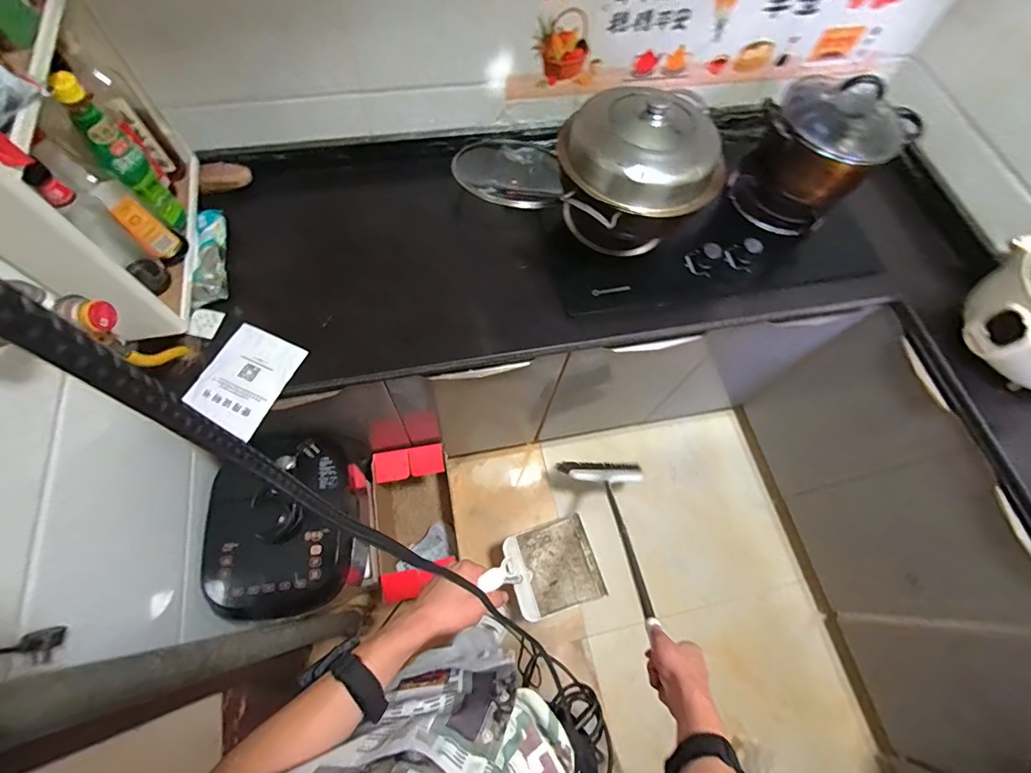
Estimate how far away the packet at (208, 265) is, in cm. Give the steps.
Edges: (210, 209), (210, 304)
Real span ~ 18.6 cm
Span in pixels = 304 - 209 = 95 px
Focal length ~ 450 px
Depth = focal length * real span / span in pixels = 450 * 18.6 / 95 = 88.1 cm
